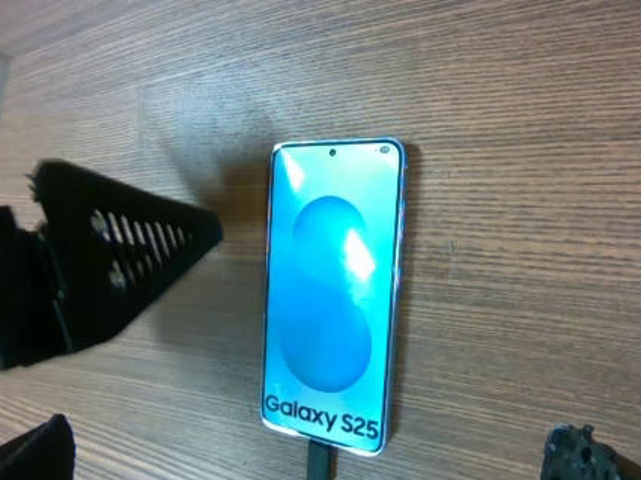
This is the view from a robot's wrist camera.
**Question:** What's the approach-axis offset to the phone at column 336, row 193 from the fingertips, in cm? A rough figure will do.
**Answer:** 15

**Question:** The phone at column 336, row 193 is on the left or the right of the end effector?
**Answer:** right

